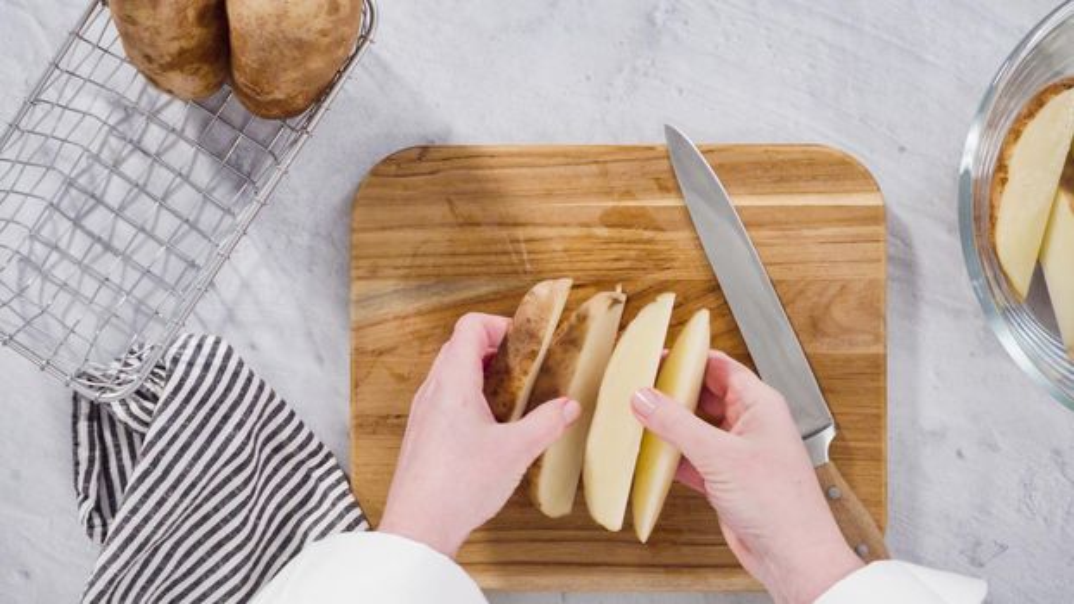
I want to know how far the wooden cutting board seen at <605, 244> is from the camera. About 899mm.
Tell me if the raw potato wedge seen at <619, 415> is nearer to the camera than 1900mm. (yes/no) Yes.
How far from the camera would you say the chef knife seen at <769, 333> is? About 889mm.
